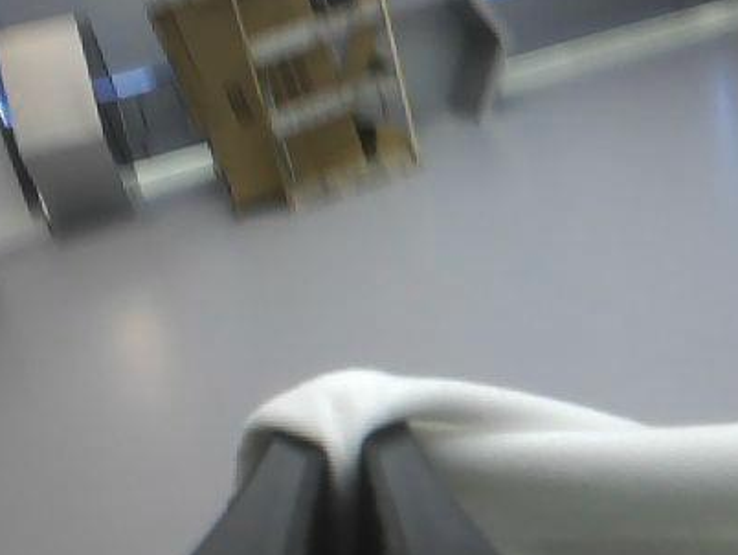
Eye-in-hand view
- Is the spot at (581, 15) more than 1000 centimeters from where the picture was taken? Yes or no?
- no
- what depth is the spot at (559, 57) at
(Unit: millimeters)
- 5296 millimeters, roughly.
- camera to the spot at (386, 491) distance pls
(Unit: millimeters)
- 94 millimeters or so.
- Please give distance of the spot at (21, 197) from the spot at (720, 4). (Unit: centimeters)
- Best guess: 414.9 centimeters.
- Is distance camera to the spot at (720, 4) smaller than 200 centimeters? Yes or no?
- no
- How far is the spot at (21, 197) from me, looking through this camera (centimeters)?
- 484.8 centimeters from the camera.
